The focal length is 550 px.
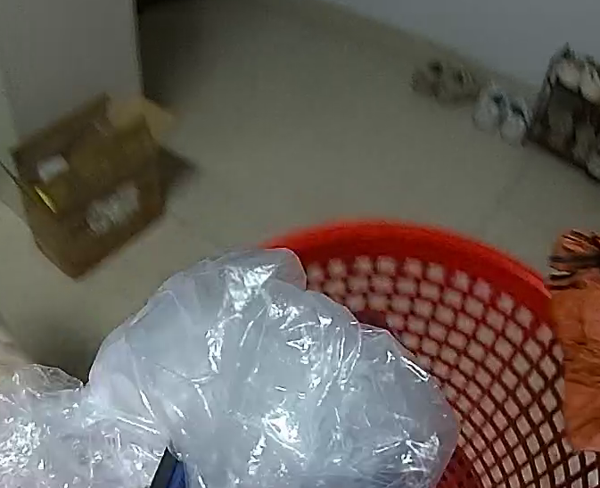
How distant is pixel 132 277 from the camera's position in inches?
42.19

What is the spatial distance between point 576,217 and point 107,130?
3.875 ft

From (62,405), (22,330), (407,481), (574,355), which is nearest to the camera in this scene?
(407,481)

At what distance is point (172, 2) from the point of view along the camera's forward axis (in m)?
2.16

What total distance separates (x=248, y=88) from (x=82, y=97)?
67.6cm

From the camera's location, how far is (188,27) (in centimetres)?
195.7

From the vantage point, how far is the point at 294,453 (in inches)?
3.76

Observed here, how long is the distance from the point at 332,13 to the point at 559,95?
0.95 meters

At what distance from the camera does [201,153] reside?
1.37 meters

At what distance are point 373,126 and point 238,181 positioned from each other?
465 millimetres

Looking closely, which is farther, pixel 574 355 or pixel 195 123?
pixel 195 123

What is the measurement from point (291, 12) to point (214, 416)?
2242 mm

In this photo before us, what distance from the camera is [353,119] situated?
1.55 m

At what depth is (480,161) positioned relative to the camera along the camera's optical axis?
148.4cm

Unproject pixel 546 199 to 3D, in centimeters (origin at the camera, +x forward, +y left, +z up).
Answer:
(139.5, -67.2, 13.7)

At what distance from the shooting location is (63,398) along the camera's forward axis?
11.6cm

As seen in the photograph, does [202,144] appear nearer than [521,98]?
Yes

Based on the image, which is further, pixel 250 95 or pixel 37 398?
pixel 250 95

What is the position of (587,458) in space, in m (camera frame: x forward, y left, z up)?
(0.216, -0.135, -0.094)

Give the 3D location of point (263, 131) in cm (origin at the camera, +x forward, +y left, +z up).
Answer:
(147.2, 9.6, 30.6)

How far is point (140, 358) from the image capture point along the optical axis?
10.9 cm

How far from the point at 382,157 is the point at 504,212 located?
1.140 feet

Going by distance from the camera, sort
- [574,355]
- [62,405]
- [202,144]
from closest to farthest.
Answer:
[62,405]
[574,355]
[202,144]
